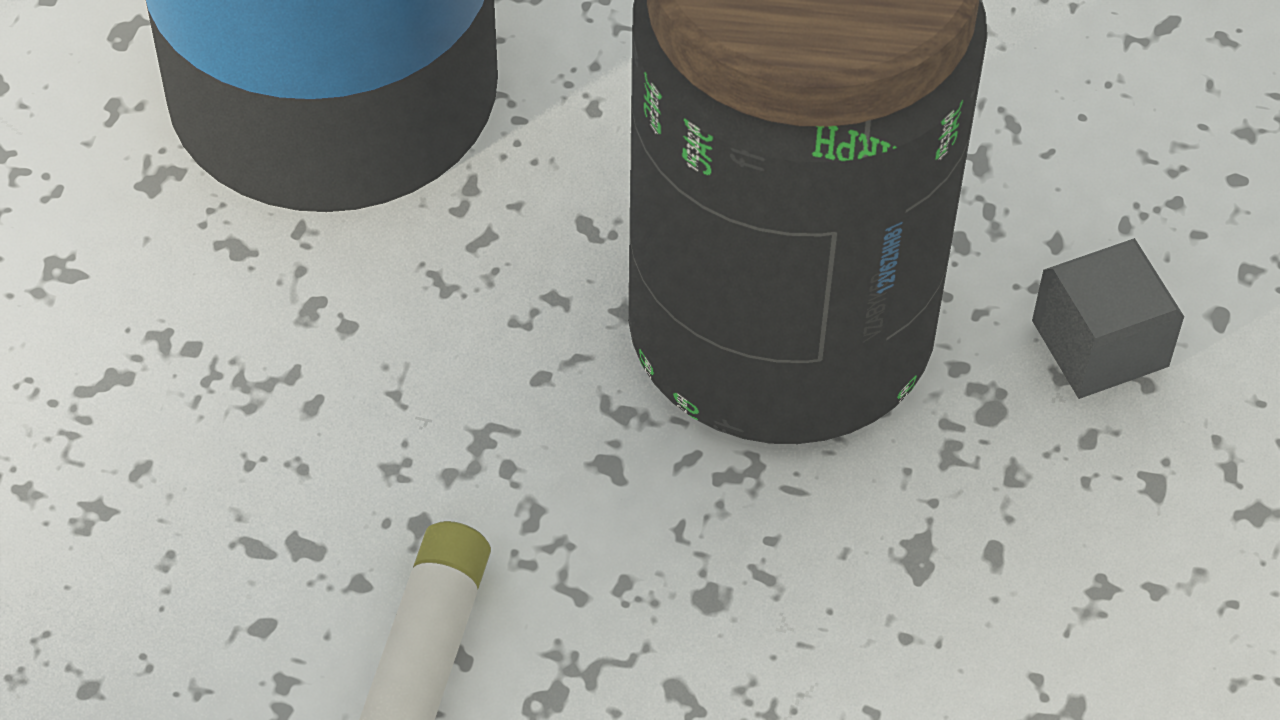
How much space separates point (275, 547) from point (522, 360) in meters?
0.068

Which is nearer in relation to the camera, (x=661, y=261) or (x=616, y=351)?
(x=661, y=261)

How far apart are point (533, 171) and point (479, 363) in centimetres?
5.3

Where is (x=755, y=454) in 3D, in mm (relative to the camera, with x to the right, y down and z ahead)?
(24, 20, 595)

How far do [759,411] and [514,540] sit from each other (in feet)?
0.187

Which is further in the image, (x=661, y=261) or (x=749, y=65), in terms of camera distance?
(x=661, y=261)

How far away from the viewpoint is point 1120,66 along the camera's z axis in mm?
655

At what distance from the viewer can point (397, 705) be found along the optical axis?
54.7cm

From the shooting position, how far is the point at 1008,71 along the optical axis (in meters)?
0.654

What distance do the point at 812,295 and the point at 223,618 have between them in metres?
0.137

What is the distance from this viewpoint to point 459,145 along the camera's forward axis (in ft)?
2.078

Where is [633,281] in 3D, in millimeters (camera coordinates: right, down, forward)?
(-1, -16, 584)

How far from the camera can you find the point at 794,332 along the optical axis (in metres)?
0.555

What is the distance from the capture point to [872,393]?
582 mm

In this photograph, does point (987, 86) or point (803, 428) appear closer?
point (803, 428)

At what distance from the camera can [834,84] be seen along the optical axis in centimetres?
49.6

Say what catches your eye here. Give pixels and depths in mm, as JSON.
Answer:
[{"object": "block", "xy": [1107, 318], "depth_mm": 589}]

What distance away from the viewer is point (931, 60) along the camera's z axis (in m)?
0.502
